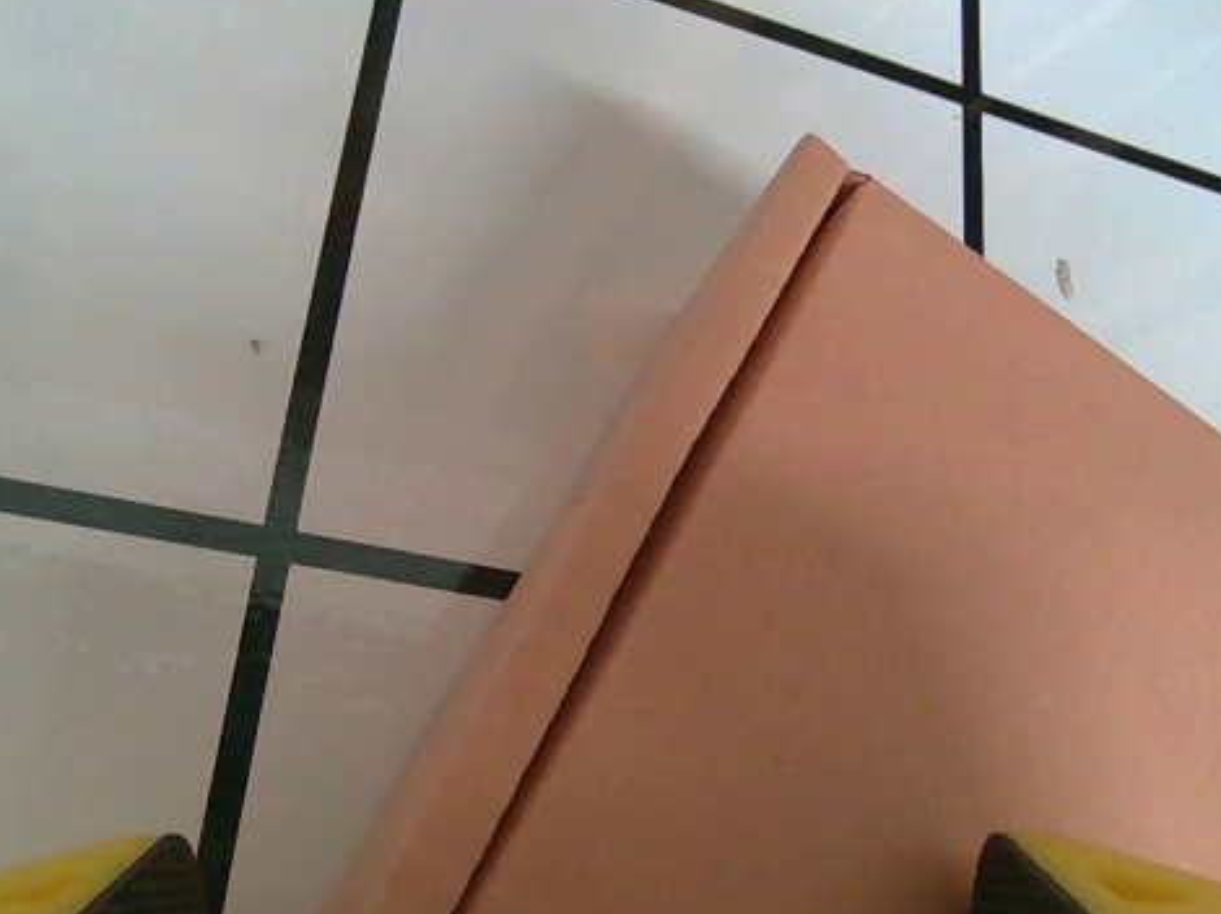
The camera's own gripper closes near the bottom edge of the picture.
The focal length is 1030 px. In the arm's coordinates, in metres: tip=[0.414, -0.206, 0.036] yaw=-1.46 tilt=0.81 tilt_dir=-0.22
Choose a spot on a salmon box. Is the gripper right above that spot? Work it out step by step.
Salmon box: at (897, 582)
Going straight down, the gripper lands at: (582, 886)
Offset right in the picture ≈ 0.027 m
Offset up in the picture ≈ 0.027 m
Picture right, in the arm's axes = (cos(yaw), sin(yaw)) = (cos(-1.46), sin(-1.46)) = (0.111, -0.994)
Picture up, in the arm's axes = (-sin(yaw), cos(yaw)) = (0.994, 0.111)
Move = offset right × picture right + offset up × picture up = 0.027 × (0.111, -0.994) + 0.027 × (0.994, 0.111) = (0.030, -0.024) m
Target = tip + move = (0.414, -0.206) + (0.030, -0.024) = (0.444, -0.230) m
Length of the move = √(0.030² + (-0.024)²) = 0.038 m
Lined up (within 0.02 m)? 0.038 ≥ 0.02, so no
